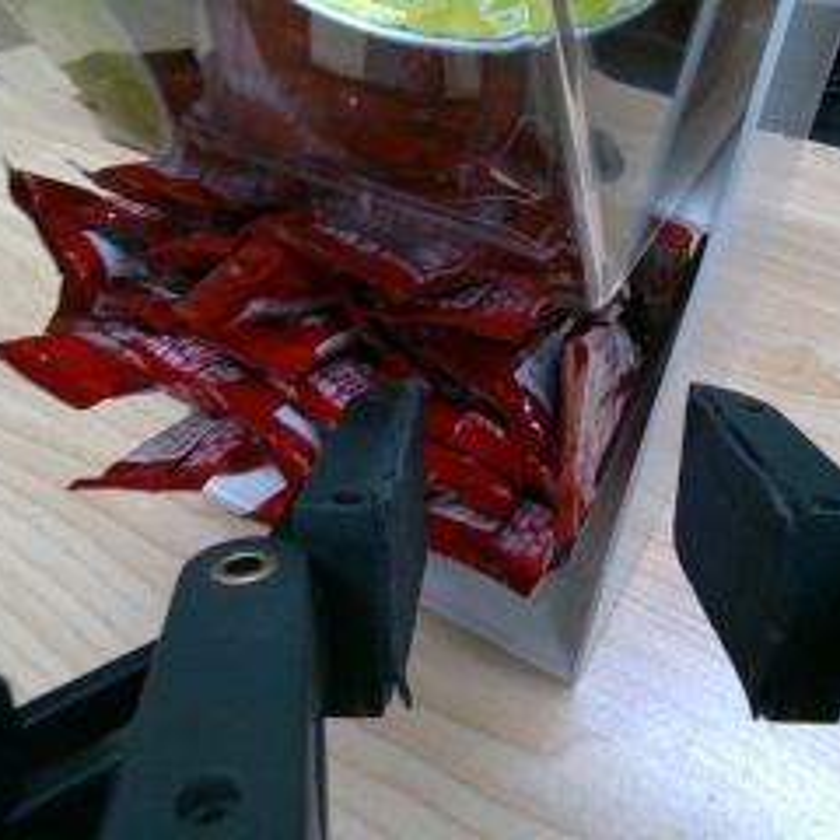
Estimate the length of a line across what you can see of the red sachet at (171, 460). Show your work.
True size ~ 2.7 cm
Endpoints: (102, 489), (248, 429)
Size in pixels = sqrt((248 - 102)**2 + (489 - 429)**2) = 158 px
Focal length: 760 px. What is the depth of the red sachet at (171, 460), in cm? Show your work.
Depth = focal length * true size / size in pixels = 760 * 2.7 / 158 = 13.0 cm
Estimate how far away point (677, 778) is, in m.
0.191
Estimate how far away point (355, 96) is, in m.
0.085
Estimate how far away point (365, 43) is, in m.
0.073
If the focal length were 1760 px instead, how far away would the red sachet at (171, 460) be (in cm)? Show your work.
Depth = focal length * true size / size in pixels = 1760 * 2.7 / 158 = 30.1 cm
